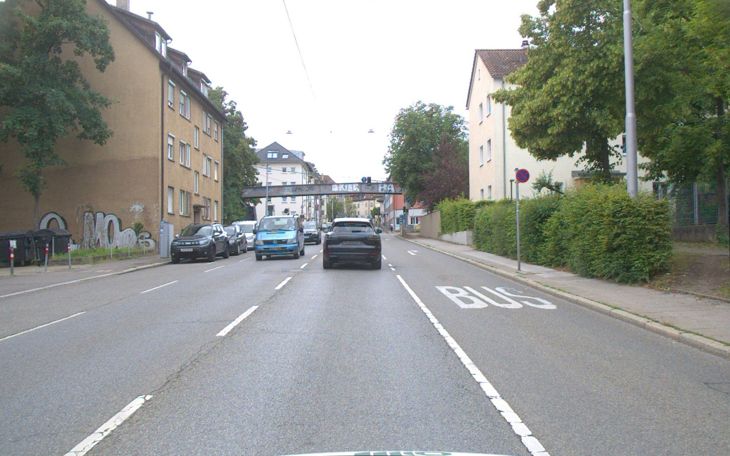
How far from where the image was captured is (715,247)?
17.8 m

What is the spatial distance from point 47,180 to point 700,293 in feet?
102

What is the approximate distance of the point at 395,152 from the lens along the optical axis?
64.9 m

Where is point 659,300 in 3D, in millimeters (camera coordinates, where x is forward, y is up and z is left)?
(11013, -1309, -5176)

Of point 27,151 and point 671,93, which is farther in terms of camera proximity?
point 27,151

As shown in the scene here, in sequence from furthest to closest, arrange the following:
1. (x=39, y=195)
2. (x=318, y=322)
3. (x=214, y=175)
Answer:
(x=214, y=175) → (x=39, y=195) → (x=318, y=322)

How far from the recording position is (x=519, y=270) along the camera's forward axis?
18.2 m

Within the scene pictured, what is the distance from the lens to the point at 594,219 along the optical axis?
15.4 m

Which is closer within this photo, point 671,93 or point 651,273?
point 651,273

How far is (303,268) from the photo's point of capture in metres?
20.6

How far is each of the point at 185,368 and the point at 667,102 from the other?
70.0 feet

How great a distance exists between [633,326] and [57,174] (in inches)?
1221

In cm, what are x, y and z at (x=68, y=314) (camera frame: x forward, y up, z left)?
(1117, -157, 550)

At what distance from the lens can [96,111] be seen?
32411mm

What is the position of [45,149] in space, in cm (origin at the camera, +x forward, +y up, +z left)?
(2803, 326, 1488)

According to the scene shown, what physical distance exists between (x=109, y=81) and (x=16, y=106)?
15.8 feet

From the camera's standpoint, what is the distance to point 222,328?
29.2 ft

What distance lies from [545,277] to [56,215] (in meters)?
26.6

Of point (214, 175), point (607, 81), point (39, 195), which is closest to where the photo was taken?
point (607, 81)

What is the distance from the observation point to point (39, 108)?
3222 cm

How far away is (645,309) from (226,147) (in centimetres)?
4500

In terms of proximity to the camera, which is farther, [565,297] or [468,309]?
[565,297]

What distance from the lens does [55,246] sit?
24.3 metres
